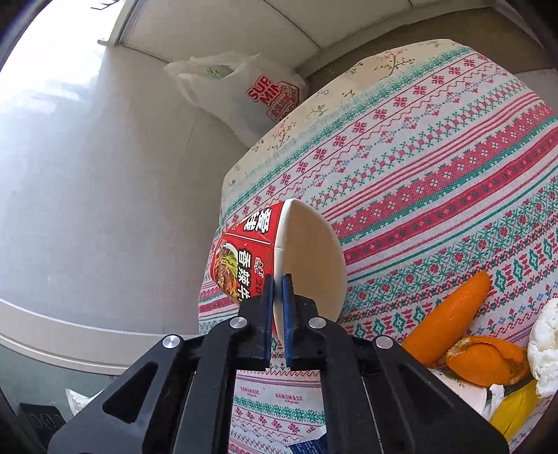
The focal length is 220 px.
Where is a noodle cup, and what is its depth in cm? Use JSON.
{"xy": [285, 237], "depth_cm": 12.3}
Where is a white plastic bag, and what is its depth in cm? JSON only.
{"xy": [253, 92], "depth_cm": 55.2}
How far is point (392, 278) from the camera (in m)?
0.153
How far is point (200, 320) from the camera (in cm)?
36.1
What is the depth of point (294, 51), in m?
0.571
